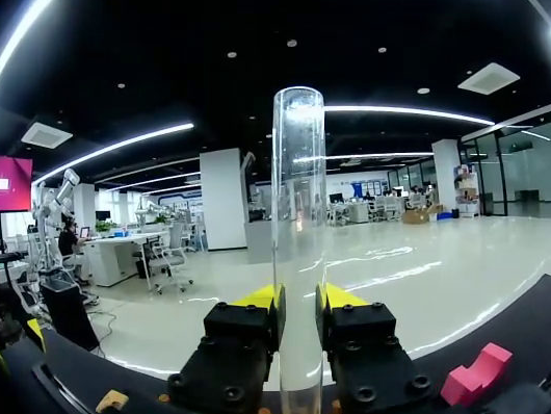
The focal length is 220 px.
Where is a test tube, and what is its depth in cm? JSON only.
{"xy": [297, 132], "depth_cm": 9.2}
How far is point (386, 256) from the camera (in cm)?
321.4
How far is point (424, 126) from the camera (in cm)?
470.7
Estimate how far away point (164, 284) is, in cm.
236.8
